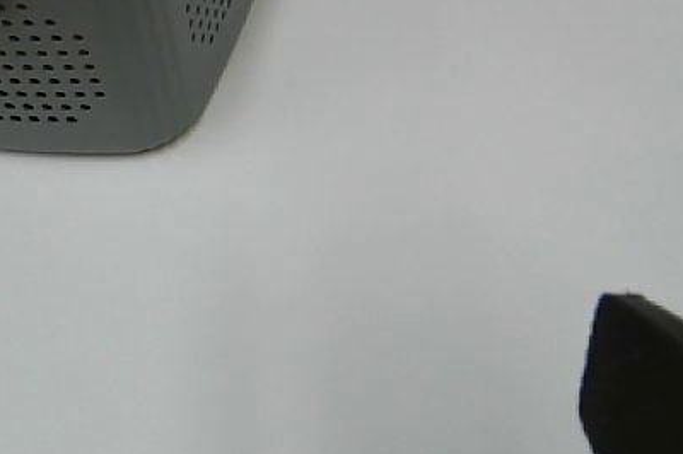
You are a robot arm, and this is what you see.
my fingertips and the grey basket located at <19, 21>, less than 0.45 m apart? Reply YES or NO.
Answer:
YES
